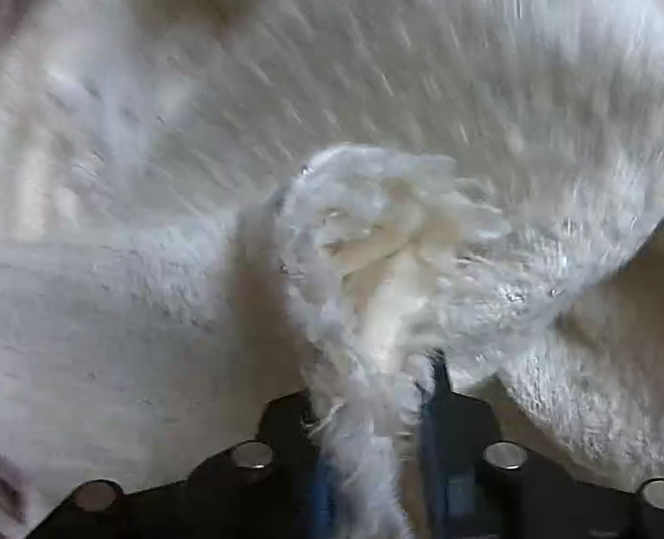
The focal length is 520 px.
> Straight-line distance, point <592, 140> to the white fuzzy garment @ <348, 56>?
about 55 millimetres
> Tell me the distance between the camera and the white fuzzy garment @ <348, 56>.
about 108 millimetres
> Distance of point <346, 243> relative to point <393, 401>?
about 30 millimetres
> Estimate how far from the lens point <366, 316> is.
about 93 millimetres
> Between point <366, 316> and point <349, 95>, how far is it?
about 49 millimetres
